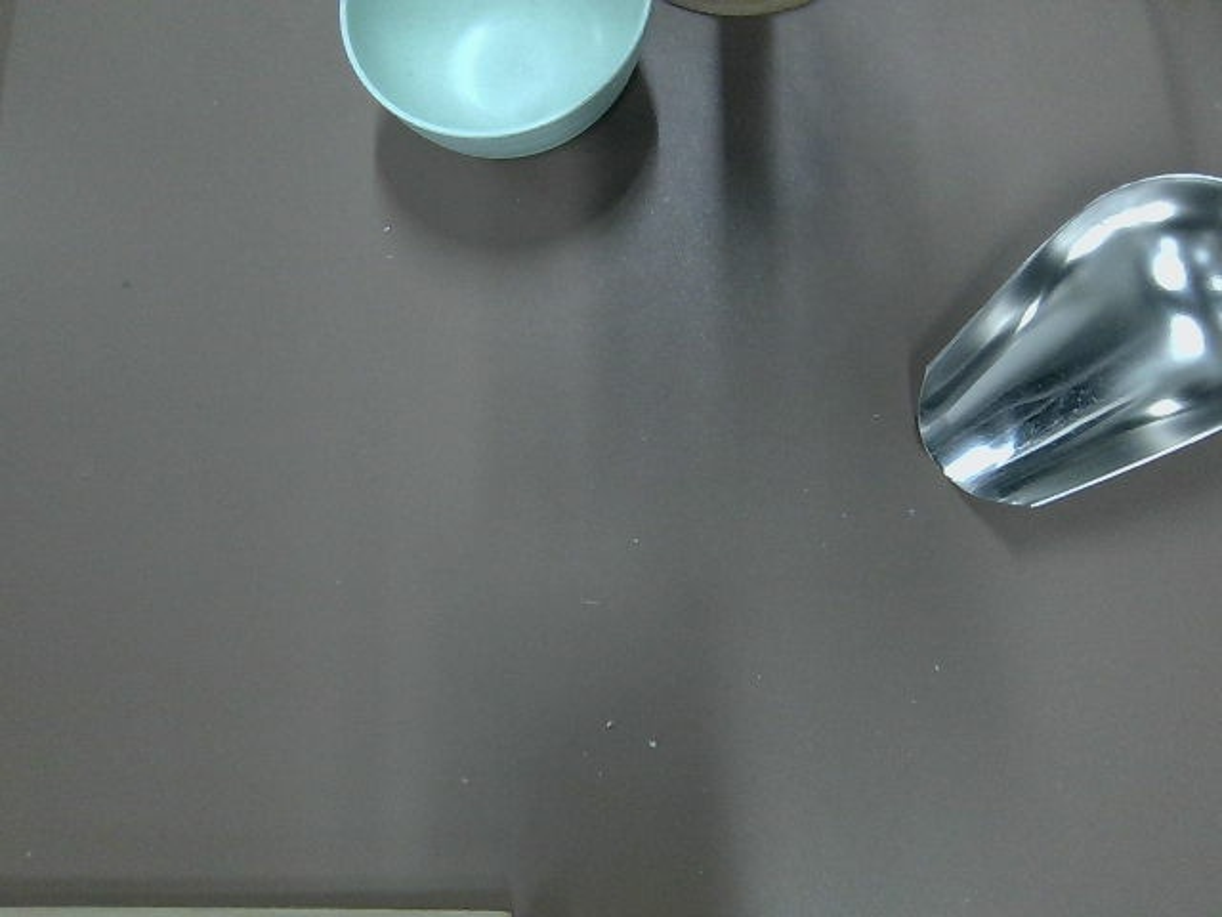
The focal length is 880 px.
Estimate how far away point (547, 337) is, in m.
0.398
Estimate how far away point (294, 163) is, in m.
0.430
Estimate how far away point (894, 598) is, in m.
0.359
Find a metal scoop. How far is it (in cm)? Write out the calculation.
Location: (1077, 342)
Opposite edges: (1043, 244), (1137, 465)
Apparent span = sqrt((1137 - 1043)**2 + (465 - 244)**2) = 240 px
Real span ~ 9.3 cm
Distance = focal length * real span / apparent span = 880 * 9.3 / 240 = 34.1 cm
